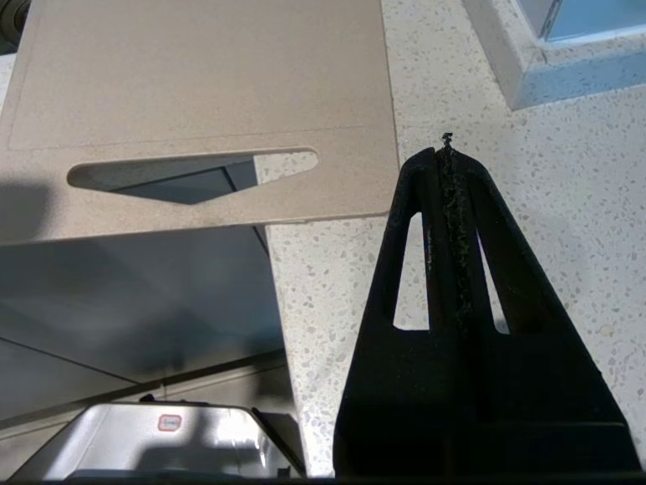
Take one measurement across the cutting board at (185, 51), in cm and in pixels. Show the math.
Actual span ≈ 25.1 cm
Edge pixels: (15, 65), (382, 36)
Span in pixels = √((382 - 15)² + (65 - 36)²) = 368 px
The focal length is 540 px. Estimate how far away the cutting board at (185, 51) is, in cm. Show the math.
Depth = focal length · actual span / span in pixels = 540 · 25.1 / 368 = 36.8 cm
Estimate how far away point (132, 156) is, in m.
0.329
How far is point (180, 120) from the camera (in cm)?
34.4
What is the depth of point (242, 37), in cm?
38.1
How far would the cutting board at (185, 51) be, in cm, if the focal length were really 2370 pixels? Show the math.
Depth = focal length · actual span / span in pixels = 2370 · 25.1 / 368 = 161.6 cm
